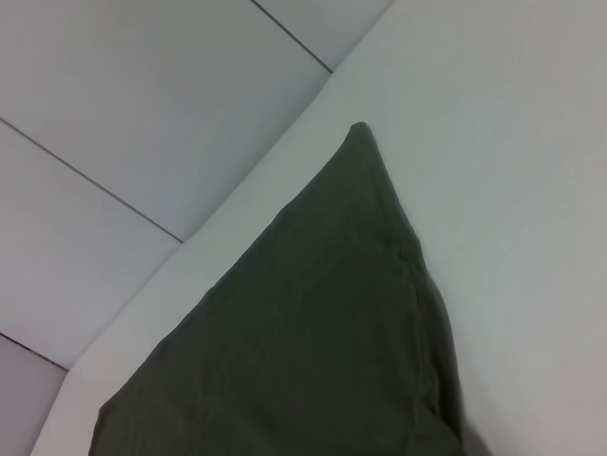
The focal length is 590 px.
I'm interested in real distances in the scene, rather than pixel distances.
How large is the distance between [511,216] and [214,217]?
68.4 cm

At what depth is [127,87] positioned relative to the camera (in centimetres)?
89.8

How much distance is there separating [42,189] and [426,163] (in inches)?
28.78

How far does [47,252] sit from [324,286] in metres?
0.728

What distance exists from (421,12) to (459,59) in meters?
0.213

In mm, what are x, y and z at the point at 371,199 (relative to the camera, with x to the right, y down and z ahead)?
(59, -24, 509)

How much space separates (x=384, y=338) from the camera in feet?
1.214

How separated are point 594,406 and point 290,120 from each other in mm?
745

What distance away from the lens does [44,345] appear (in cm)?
115.5

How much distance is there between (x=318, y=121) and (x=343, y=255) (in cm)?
36.3

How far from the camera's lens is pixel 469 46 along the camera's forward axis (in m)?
0.543

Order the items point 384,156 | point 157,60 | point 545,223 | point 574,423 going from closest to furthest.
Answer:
point 574,423 → point 545,223 → point 384,156 → point 157,60

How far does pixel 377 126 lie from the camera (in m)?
0.613

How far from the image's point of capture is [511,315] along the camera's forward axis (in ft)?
0.995

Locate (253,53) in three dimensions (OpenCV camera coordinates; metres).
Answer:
(-0.073, -0.256, 0.876)

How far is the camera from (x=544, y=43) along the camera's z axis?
43.8 centimetres

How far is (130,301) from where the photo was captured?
1106 mm

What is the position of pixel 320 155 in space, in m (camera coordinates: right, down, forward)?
(0.021, -0.086, 0.710)

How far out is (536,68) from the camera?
42.6cm

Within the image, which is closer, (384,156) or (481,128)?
(481,128)

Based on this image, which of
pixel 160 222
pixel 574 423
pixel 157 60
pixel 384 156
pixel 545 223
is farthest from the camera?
pixel 160 222

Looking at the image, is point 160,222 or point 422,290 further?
point 160,222

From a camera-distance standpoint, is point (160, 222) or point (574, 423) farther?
point (160, 222)
